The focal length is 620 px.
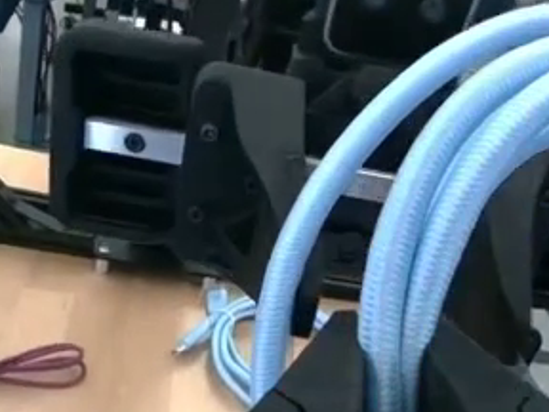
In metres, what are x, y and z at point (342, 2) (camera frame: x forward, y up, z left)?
(0.189, 0.061, -0.021)

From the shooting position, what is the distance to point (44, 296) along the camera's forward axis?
0.578 m

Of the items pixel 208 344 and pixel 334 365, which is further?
pixel 208 344

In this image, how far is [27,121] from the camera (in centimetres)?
195.3

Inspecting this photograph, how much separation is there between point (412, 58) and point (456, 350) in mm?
133

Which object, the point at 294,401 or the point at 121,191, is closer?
the point at 294,401

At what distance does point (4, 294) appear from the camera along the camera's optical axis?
56.8 centimetres

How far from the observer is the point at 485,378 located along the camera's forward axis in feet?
0.250

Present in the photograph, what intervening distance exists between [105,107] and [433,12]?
103 millimetres

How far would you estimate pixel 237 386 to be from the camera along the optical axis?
0.526 meters

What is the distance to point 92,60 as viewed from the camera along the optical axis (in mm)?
180

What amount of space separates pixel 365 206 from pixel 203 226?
0.170 feet

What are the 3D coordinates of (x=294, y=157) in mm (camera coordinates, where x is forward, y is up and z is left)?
(156, 12, -5)

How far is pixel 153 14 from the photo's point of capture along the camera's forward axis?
1717 millimetres

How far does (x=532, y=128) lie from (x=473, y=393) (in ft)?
0.139

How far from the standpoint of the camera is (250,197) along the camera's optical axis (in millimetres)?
177

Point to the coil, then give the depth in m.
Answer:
(389, 283), 0.090 m

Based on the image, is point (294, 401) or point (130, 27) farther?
point (130, 27)
